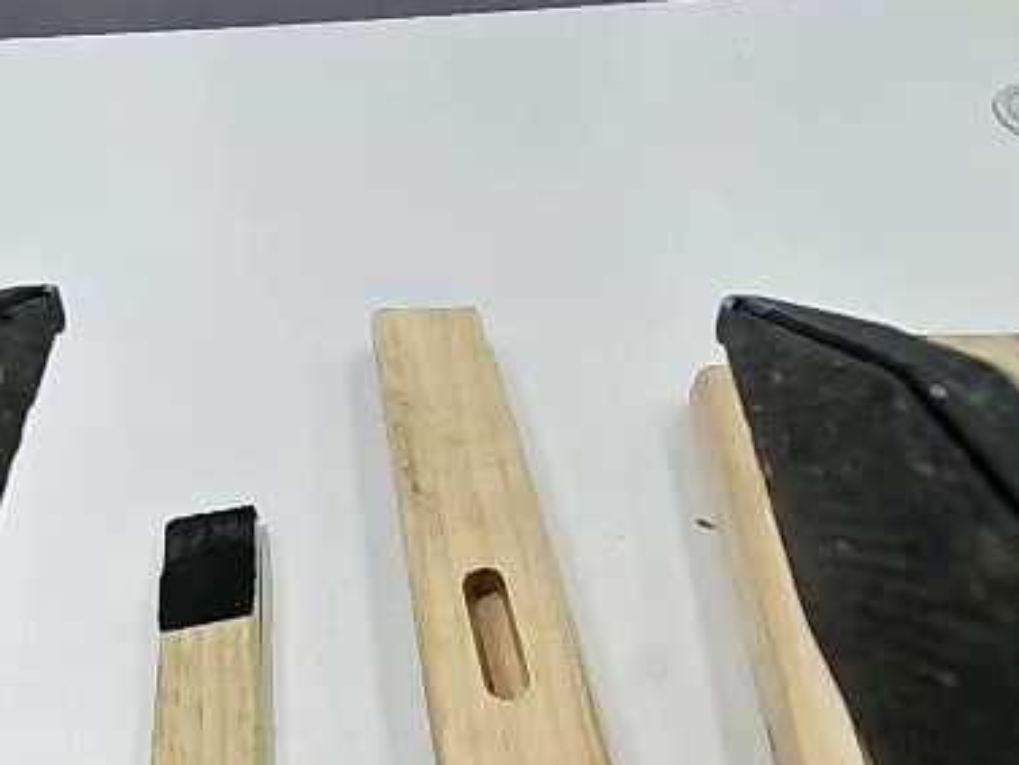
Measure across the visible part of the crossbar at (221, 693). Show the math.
Real span ≈ 2.8 cm
Edges: (155, 693), (271, 693)
Span in the image = 271 - 155 = 116 px
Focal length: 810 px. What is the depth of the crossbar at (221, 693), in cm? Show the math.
Depth = focal length × real span / span in the image = 810 × 2.8 / 116 = 19.6 cm
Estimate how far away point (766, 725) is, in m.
0.190
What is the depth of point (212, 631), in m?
0.207
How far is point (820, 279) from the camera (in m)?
0.298
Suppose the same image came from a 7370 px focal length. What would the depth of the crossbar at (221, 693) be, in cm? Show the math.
Depth = focal length × real span / span in the image = 7370 × 2.8 / 116 = 177.9 cm
